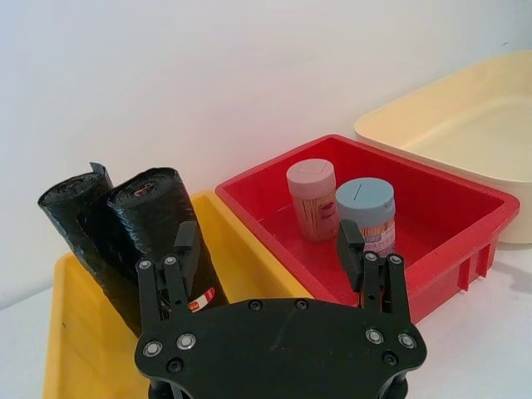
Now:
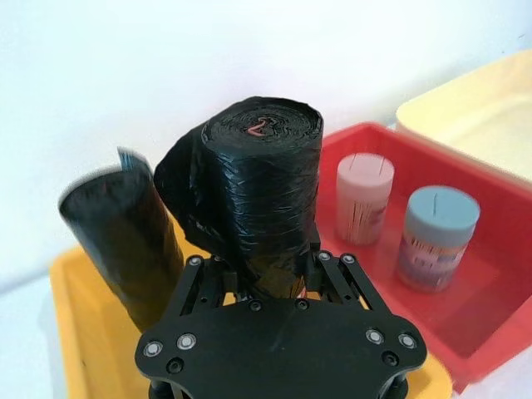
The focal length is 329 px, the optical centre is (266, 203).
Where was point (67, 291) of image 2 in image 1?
[64, 278]
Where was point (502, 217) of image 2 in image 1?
[438, 203]
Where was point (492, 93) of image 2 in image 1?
[466, 99]
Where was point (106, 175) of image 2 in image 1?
[75, 178]
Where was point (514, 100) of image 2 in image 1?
[492, 104]
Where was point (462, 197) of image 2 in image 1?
[383, 183]
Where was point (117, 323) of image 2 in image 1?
[109, 312]
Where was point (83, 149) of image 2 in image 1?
hidden
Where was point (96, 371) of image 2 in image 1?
[77, 336]
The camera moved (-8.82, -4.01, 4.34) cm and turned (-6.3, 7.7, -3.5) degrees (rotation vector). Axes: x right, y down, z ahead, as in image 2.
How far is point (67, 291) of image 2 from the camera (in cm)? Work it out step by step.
Match in image 1: (64, 278)
Lens distortion: small
With the camera's turn undone = (64, 278) rotated by (6.3, -7.7, 3.5) degrees = (-2, 231)
Disparity in x = -2 - 67 = -69 px
Pixels from centre = -2 - 266 = -268 px
Depth = (focal length · move right - pixels from centre · move ahead) / disparity = (329 · (-8.82) - (-268) · 4.34) / (-69) = (-2901.78 - (-1163.12)) / (-69) = -1738.66 / (-69) = 25.2 cm
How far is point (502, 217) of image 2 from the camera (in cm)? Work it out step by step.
Match in image 1: (438, 203)
Lens distortion: small
With the camera's turn undone = (438, 203) rotated by (6.3, -7.7, 3.5) degrees = (386, 176)
Disparity in x = 386 - 502 = -116 px
Pixels from centre = 386 - 266 = 120 px
Depth = (focal length · move right - pixels from centre · move ahead) / disparity = (329 · (-8.82) - 120 · 4.34) / (-116) = (-2901.78 - 520.8) / (-116) = -3422.58 / (-116) = 29.5 cm
